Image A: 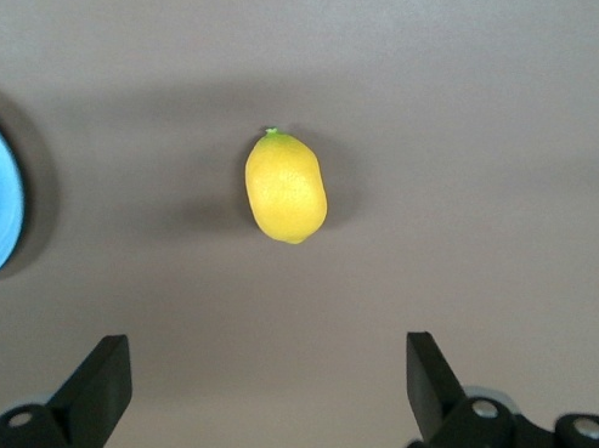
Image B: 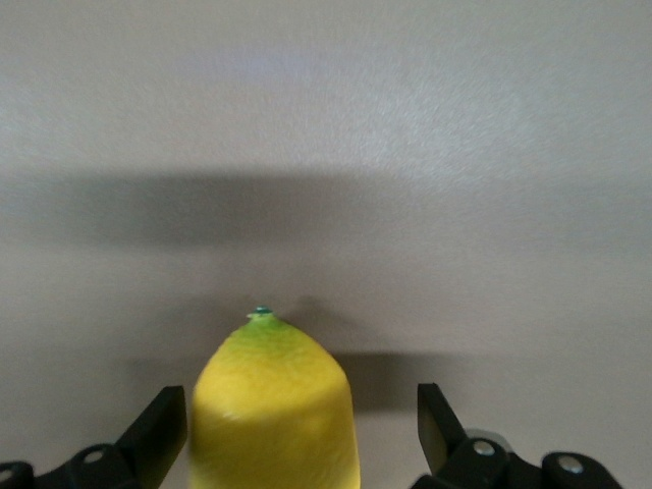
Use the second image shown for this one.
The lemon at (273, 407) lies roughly 0.046 m from the fingertips.
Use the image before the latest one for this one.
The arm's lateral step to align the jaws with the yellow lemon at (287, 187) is 0.003 m to the right.
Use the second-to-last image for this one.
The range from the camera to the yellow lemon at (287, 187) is 0.341 m.
